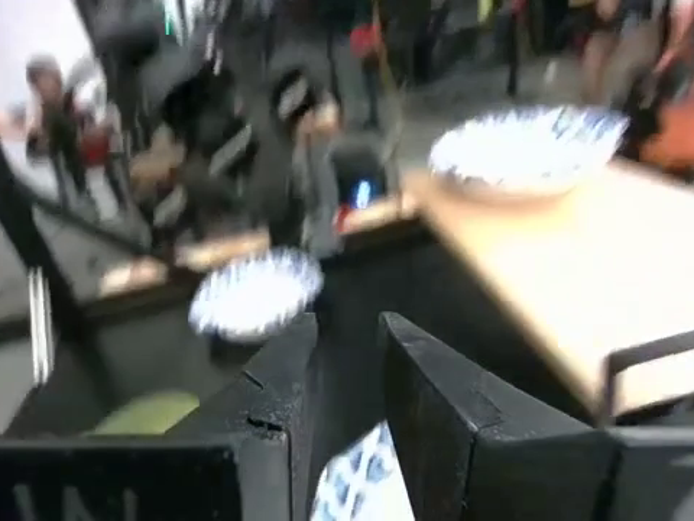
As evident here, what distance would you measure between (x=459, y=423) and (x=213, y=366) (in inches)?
19.44

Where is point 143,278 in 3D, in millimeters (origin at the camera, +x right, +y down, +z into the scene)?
(-312, 28, 693)

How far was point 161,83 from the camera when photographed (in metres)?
0.334

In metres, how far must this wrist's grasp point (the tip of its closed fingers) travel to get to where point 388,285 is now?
0.492

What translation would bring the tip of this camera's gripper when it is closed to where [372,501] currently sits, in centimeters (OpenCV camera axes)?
(1.7, 15.5, 22.9)

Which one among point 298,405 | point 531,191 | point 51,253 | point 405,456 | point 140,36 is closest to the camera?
point 298,405

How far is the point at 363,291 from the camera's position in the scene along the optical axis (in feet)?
1.954

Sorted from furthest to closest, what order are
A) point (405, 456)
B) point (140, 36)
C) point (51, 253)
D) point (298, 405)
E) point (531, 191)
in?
point (51, 253)
point (531, 191)
point (140, 36)
point (405, 456)
point (298, 405)

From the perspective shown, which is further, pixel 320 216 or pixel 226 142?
pixel 320 216

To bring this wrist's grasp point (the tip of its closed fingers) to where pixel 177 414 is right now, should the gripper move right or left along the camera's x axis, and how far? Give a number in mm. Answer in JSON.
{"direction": "left", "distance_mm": 174}

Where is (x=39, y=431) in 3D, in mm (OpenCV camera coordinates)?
(-333, 186, 477)

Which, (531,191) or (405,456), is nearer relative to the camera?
(405,456)

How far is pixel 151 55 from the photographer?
327 mm

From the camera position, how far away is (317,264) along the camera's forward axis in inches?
26.73

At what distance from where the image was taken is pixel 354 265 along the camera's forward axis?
25.89 inches

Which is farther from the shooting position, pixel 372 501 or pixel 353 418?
pixel 353 418

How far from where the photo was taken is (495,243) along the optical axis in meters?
0.358

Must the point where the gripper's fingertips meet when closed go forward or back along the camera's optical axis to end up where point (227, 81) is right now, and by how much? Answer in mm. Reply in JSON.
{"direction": "forward", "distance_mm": 242}

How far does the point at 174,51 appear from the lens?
0.328 meters

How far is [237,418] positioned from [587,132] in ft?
1.493

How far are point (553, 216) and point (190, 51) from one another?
30.0cm

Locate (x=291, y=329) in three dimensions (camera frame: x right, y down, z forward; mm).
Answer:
(-11, 14, 94)

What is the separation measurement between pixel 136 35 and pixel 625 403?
14.65 inches

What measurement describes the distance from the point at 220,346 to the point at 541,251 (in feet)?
1.227

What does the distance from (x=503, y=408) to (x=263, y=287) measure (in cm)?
54.5

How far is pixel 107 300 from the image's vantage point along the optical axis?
68.1 centimetres

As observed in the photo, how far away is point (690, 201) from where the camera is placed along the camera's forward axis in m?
0.357
